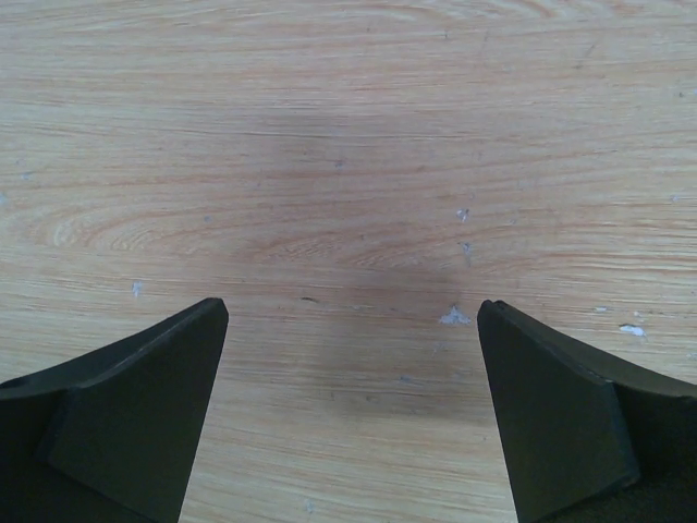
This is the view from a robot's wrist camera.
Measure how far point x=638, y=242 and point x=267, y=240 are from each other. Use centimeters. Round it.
~15 centimeters

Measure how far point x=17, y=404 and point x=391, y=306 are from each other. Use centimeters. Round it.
~14 centimeters

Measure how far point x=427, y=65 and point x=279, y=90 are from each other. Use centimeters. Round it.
~7 centimeters

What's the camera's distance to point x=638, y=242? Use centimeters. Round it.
17 centimeters from the camera.

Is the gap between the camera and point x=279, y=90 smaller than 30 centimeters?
yes

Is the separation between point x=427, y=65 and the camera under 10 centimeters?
no

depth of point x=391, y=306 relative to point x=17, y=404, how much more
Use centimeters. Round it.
It's 12 centimeters deeper.

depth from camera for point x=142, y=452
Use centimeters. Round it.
It's 9 centimeters away.

